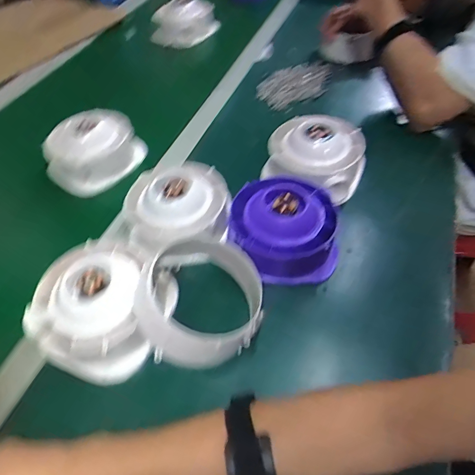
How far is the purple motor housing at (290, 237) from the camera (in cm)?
44.7
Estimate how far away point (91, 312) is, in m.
0.366
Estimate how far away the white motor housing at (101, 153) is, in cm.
60.5
